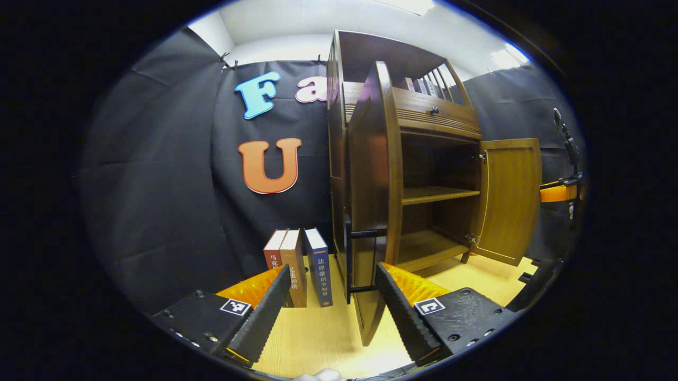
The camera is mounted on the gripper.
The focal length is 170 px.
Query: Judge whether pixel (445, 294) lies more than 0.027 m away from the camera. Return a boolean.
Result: true
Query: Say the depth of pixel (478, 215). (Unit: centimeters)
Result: 47.8 cm
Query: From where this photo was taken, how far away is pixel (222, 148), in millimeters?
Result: 671 mm
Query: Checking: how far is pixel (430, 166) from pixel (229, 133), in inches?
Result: 40.6 in
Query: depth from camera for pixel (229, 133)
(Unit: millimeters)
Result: 673 mm
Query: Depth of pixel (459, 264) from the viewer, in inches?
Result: 21.1 in
